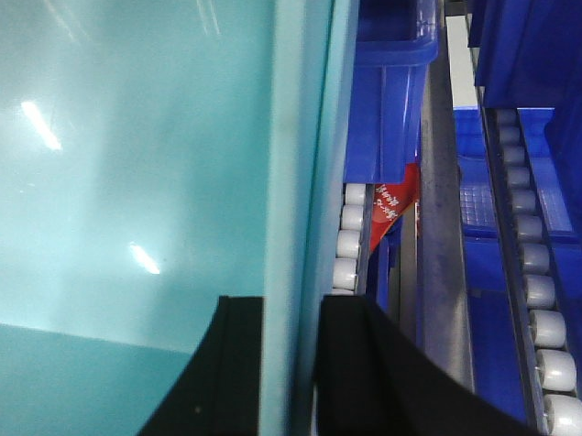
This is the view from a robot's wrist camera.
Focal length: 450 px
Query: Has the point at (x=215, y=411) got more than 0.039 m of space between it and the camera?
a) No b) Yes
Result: b)
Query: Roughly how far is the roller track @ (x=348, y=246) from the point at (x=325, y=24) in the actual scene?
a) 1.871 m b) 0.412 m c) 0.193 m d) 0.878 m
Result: b)
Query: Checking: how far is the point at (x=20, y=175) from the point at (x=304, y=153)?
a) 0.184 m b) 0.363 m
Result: a)
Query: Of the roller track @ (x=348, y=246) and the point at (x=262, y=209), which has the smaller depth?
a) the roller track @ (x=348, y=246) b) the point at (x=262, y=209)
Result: b)
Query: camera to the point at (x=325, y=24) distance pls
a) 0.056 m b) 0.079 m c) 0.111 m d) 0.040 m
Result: c)
